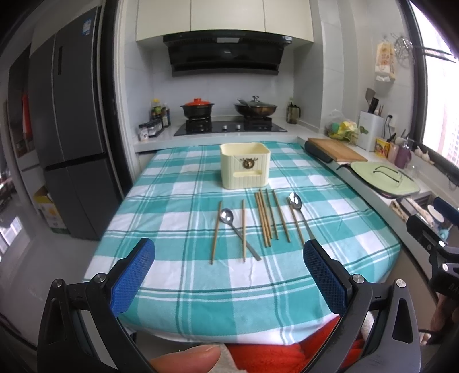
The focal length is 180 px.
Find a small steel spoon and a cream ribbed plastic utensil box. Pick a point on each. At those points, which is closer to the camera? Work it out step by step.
Small steel spoon: pixel (227, 218), depth ≈ 46.5 cm
Cream ribbed plastic utensil box: pixel (246, 161), depth ≈ 55.1 cm
Comparison: 46.5 < 55.1
Closer: small steel spoon
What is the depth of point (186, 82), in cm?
127.3
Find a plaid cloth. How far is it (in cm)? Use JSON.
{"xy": [270, 301], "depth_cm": 26.7}
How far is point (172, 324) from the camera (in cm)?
22.8
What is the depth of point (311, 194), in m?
0.56
